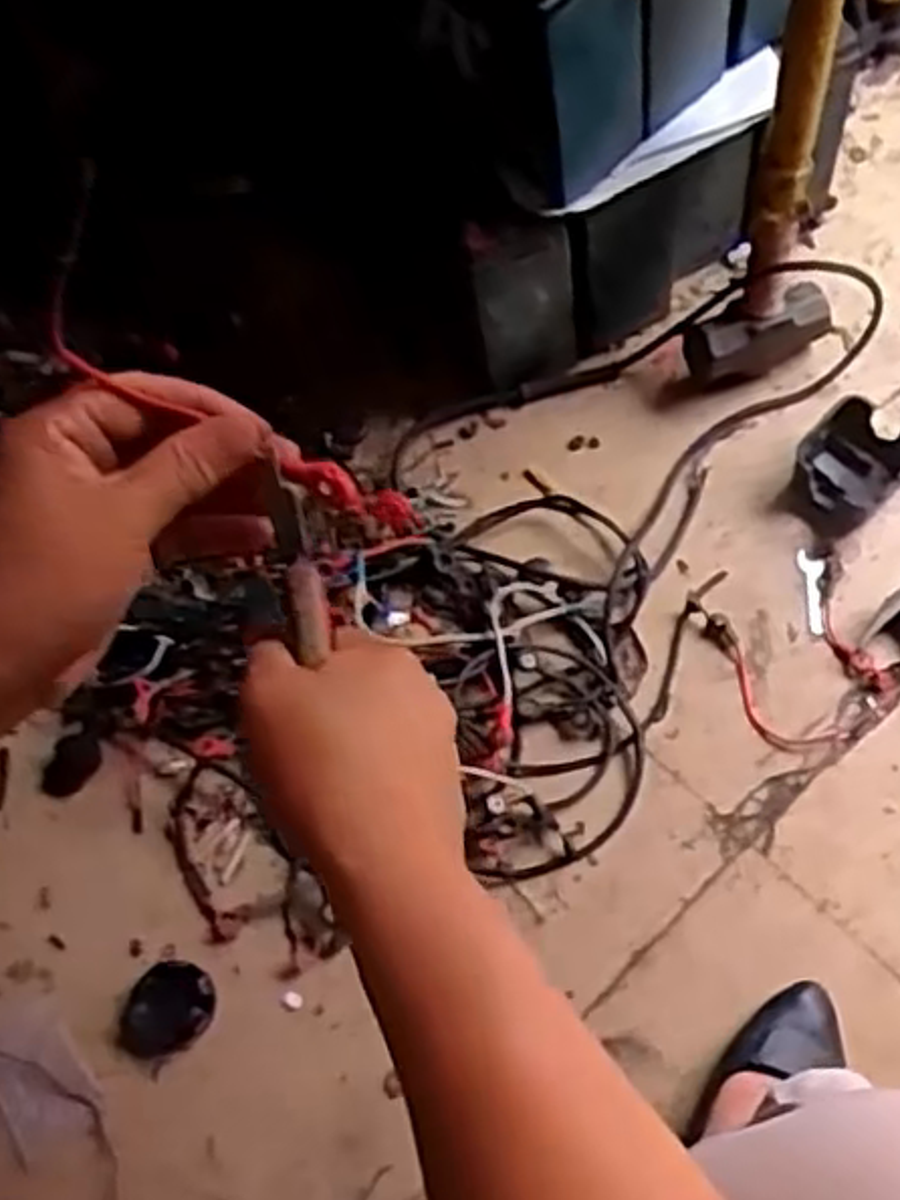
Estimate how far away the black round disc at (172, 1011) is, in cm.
82.2
